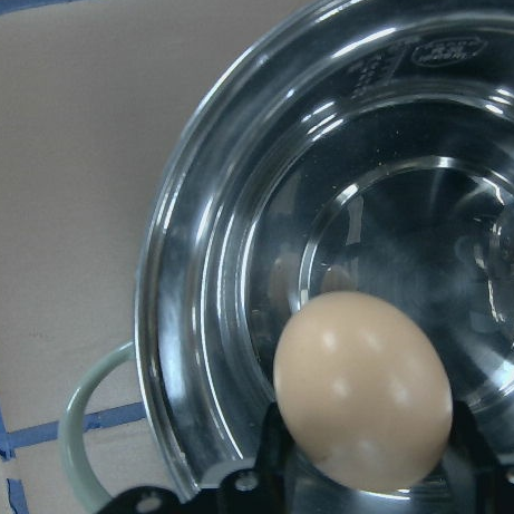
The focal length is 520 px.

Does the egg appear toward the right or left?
right
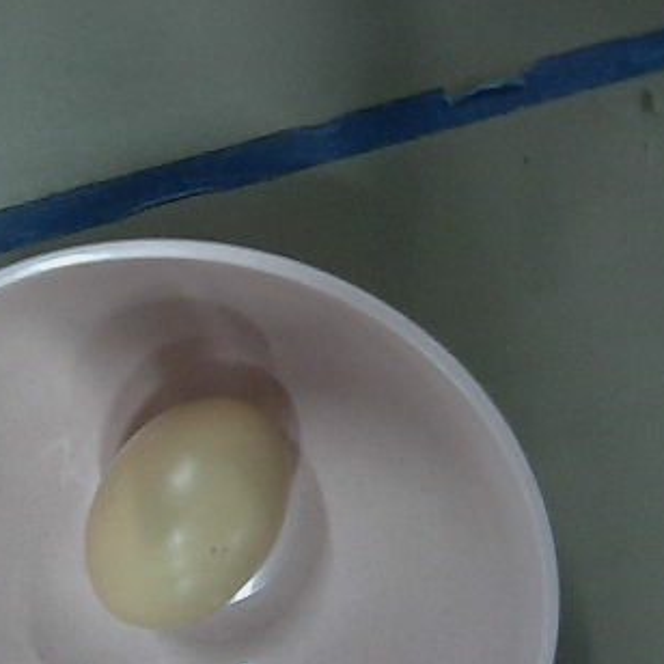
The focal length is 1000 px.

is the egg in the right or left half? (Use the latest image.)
left
